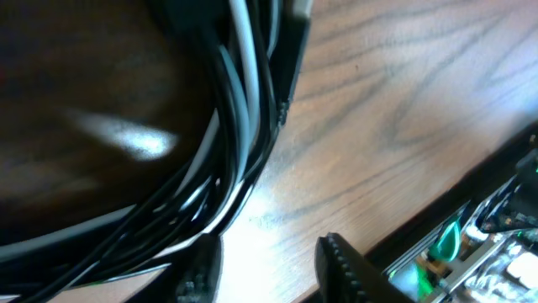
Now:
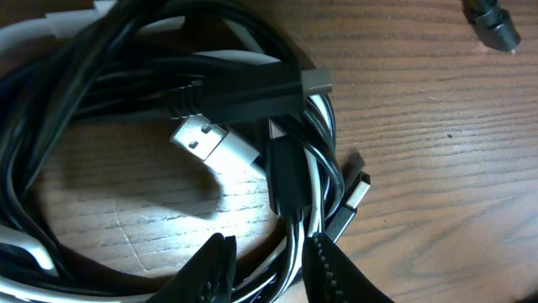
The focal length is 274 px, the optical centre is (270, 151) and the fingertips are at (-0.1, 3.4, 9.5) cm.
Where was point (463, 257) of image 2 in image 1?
[446, 111]
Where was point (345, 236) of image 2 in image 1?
[311, 98]
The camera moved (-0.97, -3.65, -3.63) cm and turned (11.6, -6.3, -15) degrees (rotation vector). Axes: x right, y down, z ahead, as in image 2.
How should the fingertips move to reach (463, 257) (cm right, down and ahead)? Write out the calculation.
In image 1: (446, 111)
Lens distortion: small
Corrected for the turn = (446, 111) rotated by (-11.6, 6.3, 15) degrees = (491, 221)
Shift in y = 221 - 257 = -36 px
Pixels from centre = 221 - 151 = 70 px
Depth = (focal length * move down - pixels from centre * move ahead) / shift = (274 * (-3.65) - 70 * (-3.63)) / (-36) = (-1000.1 - (-254.1)) / (-36) = -746 / (-36) = 20.7 cm
Right of the camera ≈ 14.8 cm
Down from the camera ≈ 8.1 cm
Offset = (right, down, depth) - fingertips = (14.8, 8.1, 20.7) - (-0.1, 3.4, 9.5) = (14.9, 4.7, 11.2) cm
If I closed now, would that point be between the fingertips? no
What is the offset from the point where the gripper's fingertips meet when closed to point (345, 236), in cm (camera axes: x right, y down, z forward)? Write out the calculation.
In image 1: (311, 98)
Lens distortion: small
Corrected for the turn = (311, 98) rotated by (-11.6, 6.3, 15) degrees = (347, 169)
Shift in y = 169 - 236 = -67 px
Pixels from centre = 169 - 151 = 18 px
Depth = (focal length * move down - pixels from centre * move ahead) / shift = (274 * (-3.65) - 18 * (-3.63)) / (-67) = (-1000.1 - (-65.34)) / (-67) = -934.76 / (-67) = 14.0 cm
Right of the camera = (x - centre x) * depth / focal length = (345 - 270) * 14.0 / 274 = 3.8 cm
Down from the camera = (y - centre y) * depth / focal length = (236 - 151) * 14.0 / 274 = 4.3 cm
Offset = (right, down, depth) - fingertips = (3.8, 4.3, 14.0) - (-0.1, 3.4, 9.5) = (3.9, 0.9, 4.5) cm
If I closed now, would that point be between the fingertips? no
